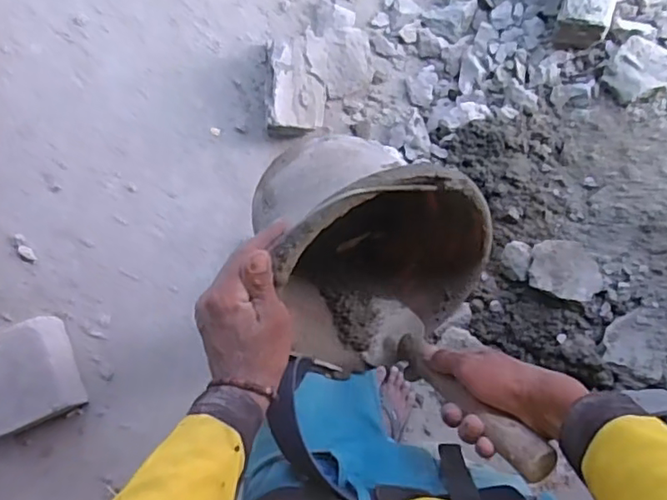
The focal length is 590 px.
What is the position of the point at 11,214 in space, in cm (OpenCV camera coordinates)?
(-71.6, -7.9, 135.7)

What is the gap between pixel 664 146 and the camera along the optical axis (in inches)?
46.75

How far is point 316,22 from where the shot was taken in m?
1.43

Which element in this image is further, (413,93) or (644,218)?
(413,93)

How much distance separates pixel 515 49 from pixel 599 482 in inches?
44.32

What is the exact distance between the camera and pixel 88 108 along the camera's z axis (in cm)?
139.5

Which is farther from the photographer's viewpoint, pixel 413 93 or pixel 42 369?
pixel 413 93

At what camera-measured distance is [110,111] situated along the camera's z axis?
1388 millimetres

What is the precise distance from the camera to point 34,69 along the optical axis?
4.666 ft

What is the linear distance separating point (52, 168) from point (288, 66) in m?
0.59

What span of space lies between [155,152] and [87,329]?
1.387 ft

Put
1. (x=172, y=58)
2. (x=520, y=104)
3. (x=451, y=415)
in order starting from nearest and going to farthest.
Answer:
(x=451, y=415) → (x=520, y=104) → (x=172, y=58)

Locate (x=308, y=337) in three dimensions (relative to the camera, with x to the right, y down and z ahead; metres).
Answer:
(-0.024, 0.088, 0.593)

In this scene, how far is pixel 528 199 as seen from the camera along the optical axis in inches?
47.55

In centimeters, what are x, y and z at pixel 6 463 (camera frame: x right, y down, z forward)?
(-67.8, 44.5, 126.6)

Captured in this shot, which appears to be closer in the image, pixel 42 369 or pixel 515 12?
pixel 42 369

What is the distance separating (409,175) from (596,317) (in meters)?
0.83

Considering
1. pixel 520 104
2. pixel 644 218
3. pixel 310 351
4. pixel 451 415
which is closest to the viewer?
pixel 451 415

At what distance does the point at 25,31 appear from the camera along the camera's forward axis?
1.46 m

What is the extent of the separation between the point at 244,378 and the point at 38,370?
912 mm

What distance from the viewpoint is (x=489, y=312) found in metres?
1.24

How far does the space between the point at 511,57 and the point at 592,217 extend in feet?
1.36

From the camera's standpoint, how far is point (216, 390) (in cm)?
45.9
